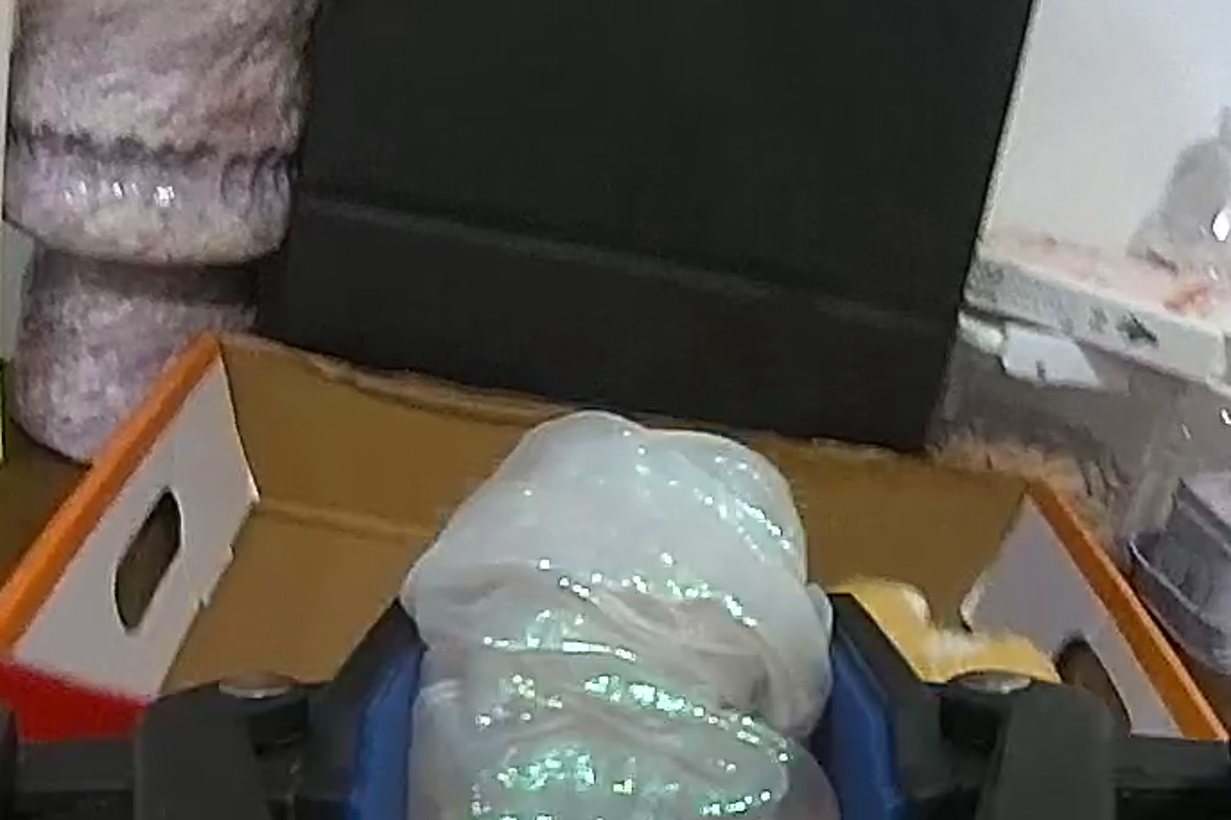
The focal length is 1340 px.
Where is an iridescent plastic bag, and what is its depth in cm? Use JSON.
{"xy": [619, 806], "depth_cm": 12.0}
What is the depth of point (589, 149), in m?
0.484
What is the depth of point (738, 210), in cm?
49.0
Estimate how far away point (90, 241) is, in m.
0.467
